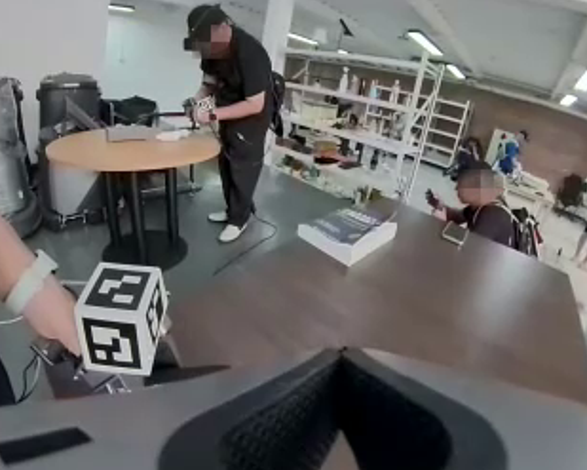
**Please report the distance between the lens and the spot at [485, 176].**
132 cm.

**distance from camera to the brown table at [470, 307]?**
60 cm.

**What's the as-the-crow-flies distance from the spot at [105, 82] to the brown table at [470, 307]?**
695 cm.

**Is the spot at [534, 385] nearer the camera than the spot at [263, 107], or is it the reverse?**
The spot at [534, 385].

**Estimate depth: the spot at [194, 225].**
236 cm.

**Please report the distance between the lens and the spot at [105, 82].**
499 cm.

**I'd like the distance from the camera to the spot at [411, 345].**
50 cm.

